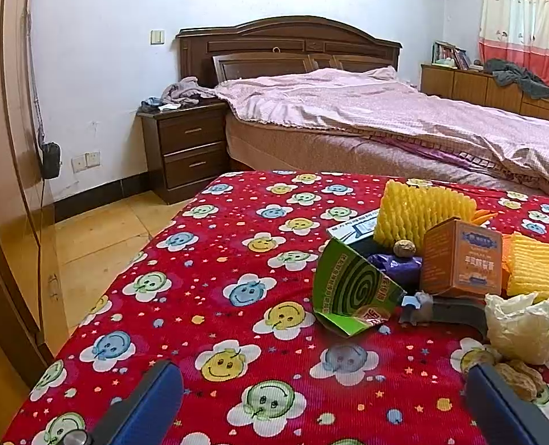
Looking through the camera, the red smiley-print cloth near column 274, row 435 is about 152 mm away.
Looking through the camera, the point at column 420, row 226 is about 259 mm away.
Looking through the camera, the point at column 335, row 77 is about 2299 mm away.
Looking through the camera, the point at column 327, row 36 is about 2450 mm away.
